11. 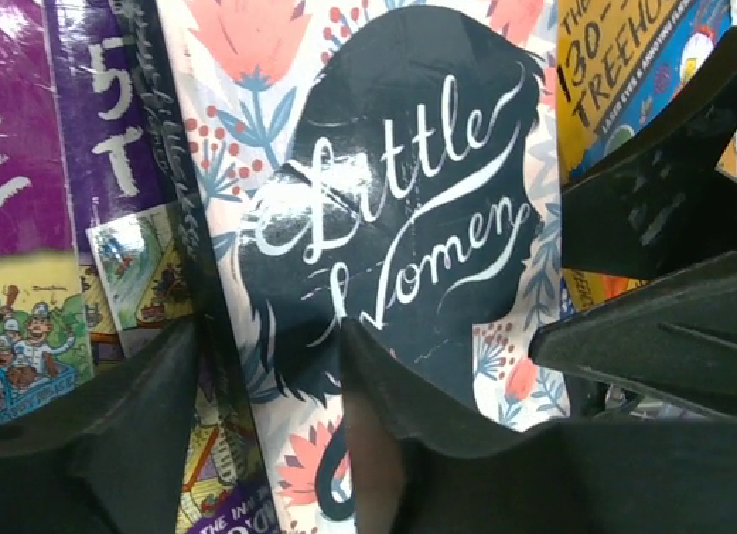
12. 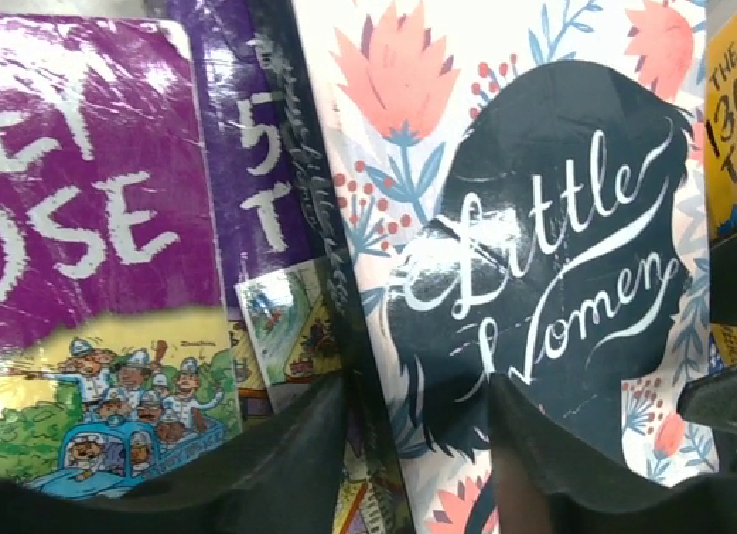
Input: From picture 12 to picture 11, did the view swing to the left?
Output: No.
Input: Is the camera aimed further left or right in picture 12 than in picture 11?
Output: Left.
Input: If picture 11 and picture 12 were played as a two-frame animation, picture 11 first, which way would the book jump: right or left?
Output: Right.
